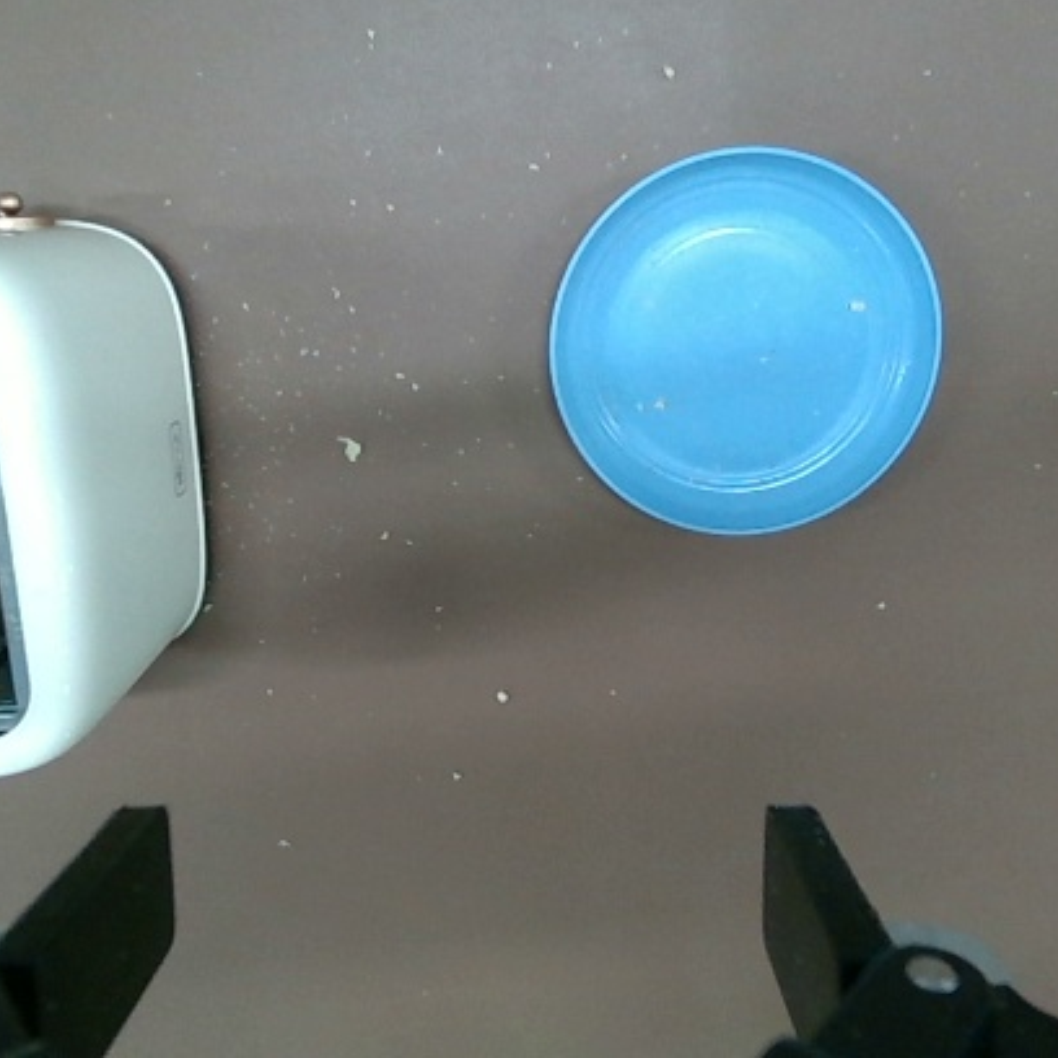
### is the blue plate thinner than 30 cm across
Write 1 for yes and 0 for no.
1

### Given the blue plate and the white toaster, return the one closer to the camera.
The white toaster

